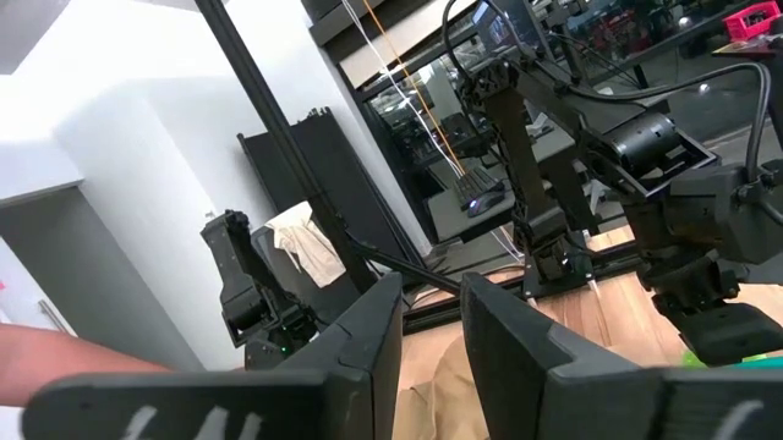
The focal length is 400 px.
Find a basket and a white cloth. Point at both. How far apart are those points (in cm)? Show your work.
Basket: pixel (743, 31), depth ~ 198.1 cm
White cloth: pixel (300, 238), depth ~ 202.8 cm
Offset in the image plane ~ 246.4 cm
Depth offset = 202.8 - 198.1 = 4.7 cm
Total distance = sqrt(offset in the image plane**2 + depth offset**2) = sqrt(246.4**2 + 4.7**2) = 246.4 cm
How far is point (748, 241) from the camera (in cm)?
31.0
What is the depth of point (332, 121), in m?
3.544
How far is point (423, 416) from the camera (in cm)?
56.3
